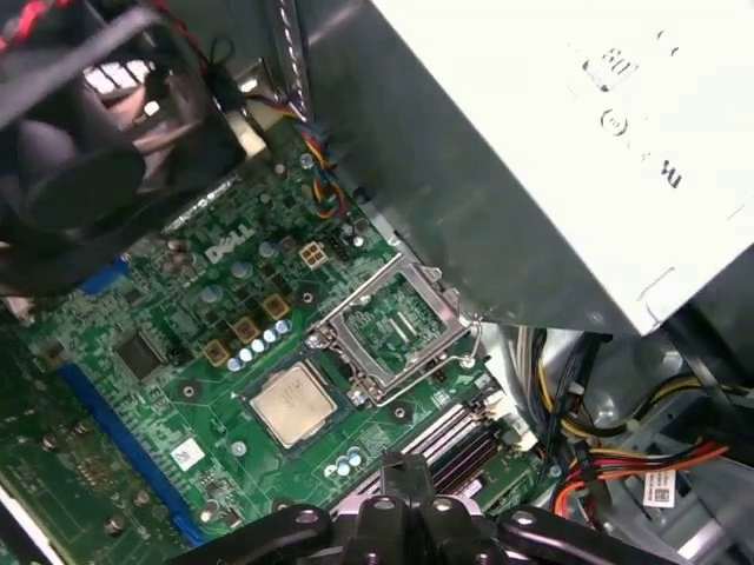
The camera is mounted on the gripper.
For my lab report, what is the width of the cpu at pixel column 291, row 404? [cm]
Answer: Looks like 3.4 centimetres.
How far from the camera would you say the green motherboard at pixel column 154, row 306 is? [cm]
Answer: Roughly 23.4 centimetres from the viewpoint.
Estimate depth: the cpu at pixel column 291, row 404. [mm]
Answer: About 231 millimetres from the camera.
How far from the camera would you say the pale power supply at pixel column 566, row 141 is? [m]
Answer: Roughly 0.103 metres from the viewpoint.
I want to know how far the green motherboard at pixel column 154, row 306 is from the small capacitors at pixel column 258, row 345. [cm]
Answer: Around 5.8 centimetres.
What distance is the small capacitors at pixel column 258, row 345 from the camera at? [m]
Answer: The camera is 0.228 metres from the small capacitors at pixel column 258, row 345.
